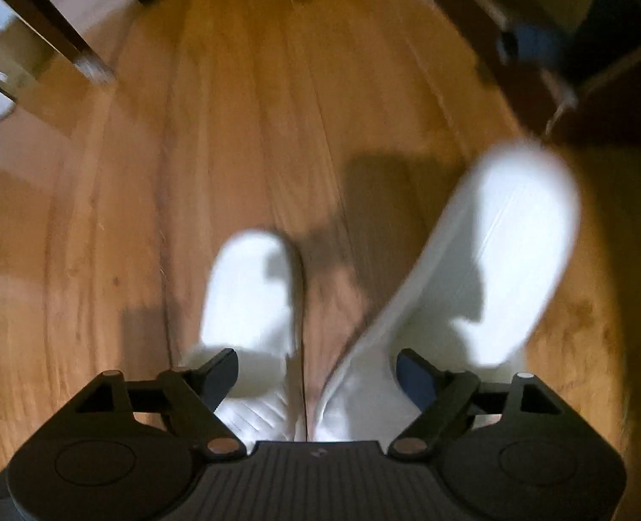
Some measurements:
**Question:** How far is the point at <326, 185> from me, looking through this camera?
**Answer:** approximately 26.0 cm

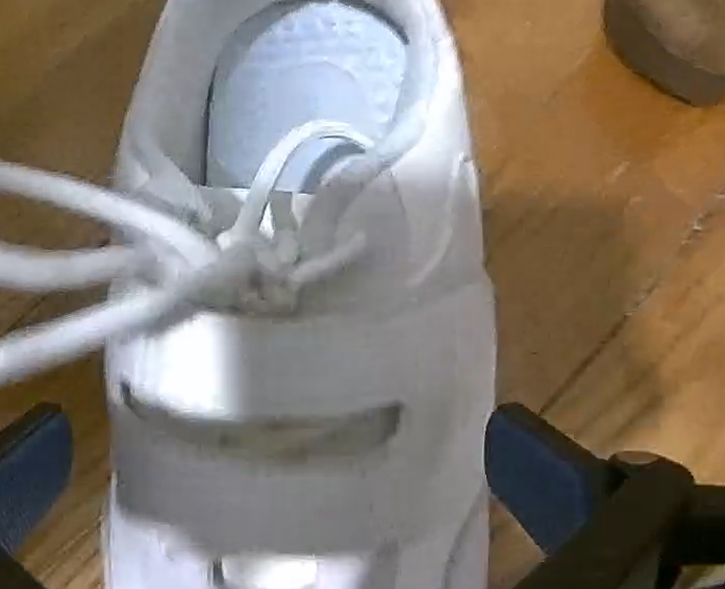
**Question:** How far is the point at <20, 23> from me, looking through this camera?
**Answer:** approximately 26.8 cm

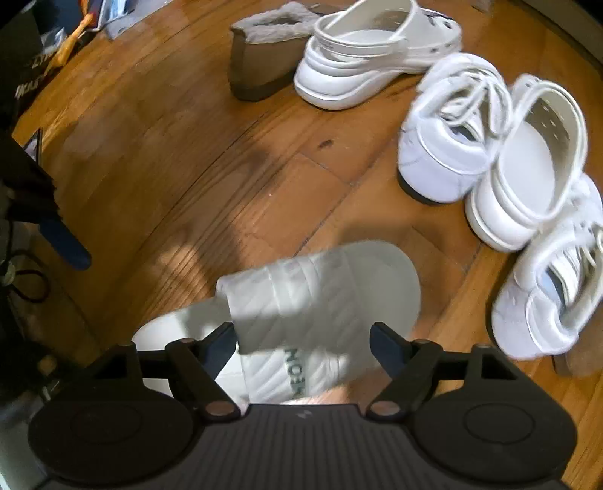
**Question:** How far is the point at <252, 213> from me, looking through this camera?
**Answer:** approximately 26.8 cm

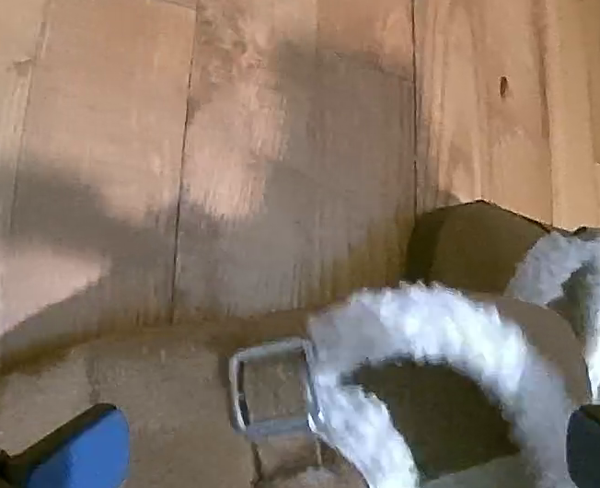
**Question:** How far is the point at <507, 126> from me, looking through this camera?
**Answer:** approximately 40.7 cm

